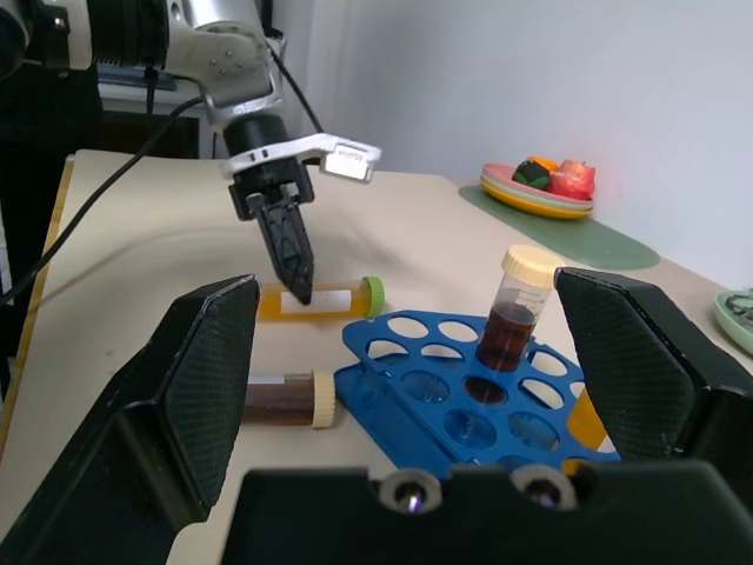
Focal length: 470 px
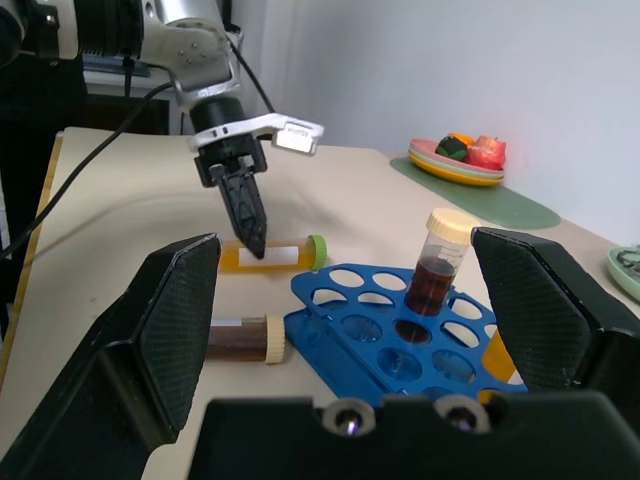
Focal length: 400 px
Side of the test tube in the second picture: right.
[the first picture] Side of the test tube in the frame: right.
